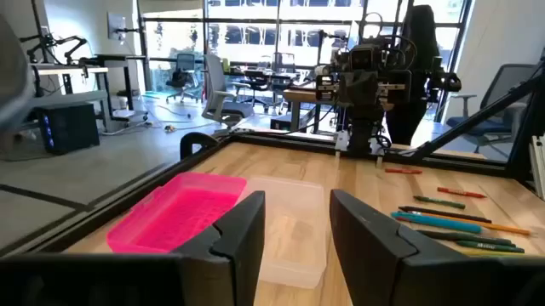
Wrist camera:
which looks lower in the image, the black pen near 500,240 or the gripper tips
The black pen near 500,240 is lower in the image.
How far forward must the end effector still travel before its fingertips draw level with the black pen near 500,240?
Moving straight along its axis, the tool tip reaches the level of the black pen near 500,240 after 24.0 centimetres.
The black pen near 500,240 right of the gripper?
yep
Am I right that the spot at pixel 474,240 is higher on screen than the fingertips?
Nope.
